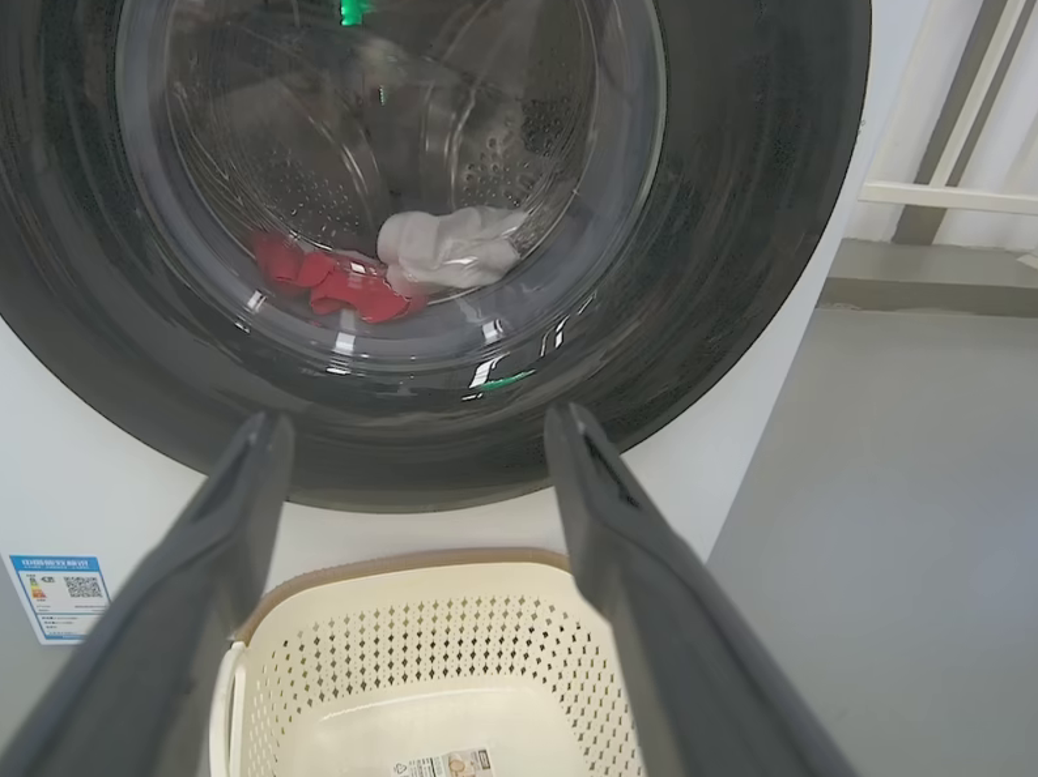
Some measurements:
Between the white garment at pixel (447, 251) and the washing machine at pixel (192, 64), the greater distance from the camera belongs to the white garment.
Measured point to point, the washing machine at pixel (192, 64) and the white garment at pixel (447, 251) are 20.7cm apart.
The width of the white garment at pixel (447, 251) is 5.4cm.
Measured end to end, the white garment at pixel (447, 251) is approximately 9.7cm.
